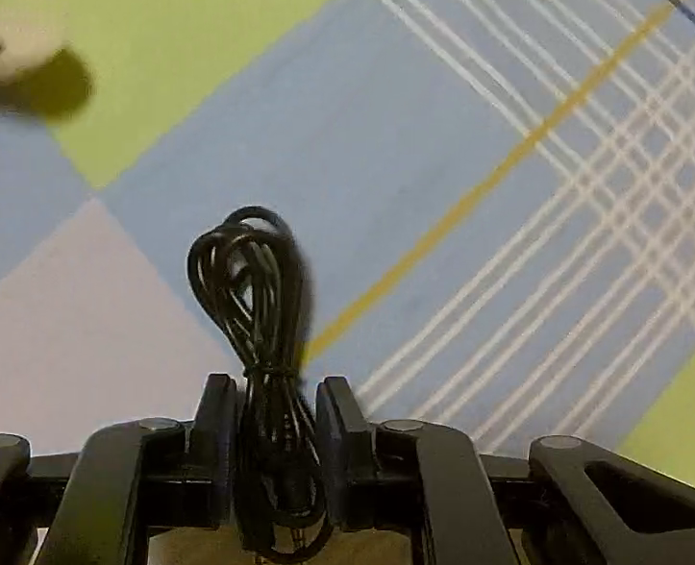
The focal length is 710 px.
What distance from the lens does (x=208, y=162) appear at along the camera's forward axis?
19.7 centimetres

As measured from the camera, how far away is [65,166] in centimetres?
19.5

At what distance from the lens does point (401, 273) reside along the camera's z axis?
194 mm

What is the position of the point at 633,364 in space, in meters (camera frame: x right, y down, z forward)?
(0.083, 0.025, 0.194)

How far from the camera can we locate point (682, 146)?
0.667 feet

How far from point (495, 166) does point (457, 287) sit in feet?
0.122

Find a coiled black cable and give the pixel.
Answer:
(248, 288)

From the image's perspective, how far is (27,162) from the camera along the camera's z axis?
19.5 cm

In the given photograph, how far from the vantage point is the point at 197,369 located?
7.35 inches

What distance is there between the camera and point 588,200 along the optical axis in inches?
7.86

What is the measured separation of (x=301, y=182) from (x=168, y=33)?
6.3cm

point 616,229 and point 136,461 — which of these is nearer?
point 136,461

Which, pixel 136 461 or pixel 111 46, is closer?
pixel 136 461

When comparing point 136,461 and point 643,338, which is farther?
point 643,338

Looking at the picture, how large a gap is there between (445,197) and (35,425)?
132 mm

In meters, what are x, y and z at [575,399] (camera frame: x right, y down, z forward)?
(0.064, 0.033, 0.191)

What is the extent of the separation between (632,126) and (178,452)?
0.555 feet

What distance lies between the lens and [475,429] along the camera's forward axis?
0.188 m
